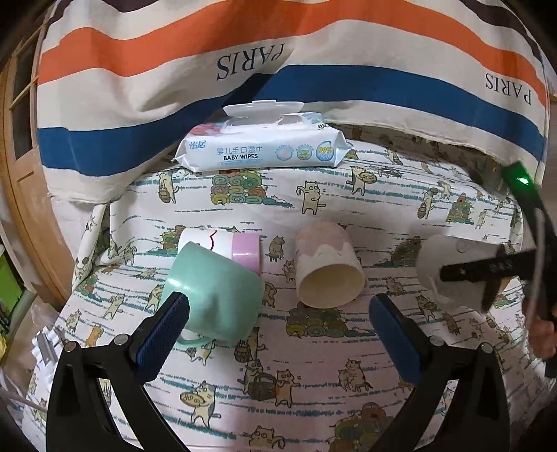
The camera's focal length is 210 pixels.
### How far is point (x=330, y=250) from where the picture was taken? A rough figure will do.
About 0.23m.

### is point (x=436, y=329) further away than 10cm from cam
yes

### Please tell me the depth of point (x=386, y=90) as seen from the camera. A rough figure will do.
About 0.25m.

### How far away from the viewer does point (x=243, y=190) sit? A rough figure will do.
Close to 0.28m.

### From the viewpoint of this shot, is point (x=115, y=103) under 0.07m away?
no

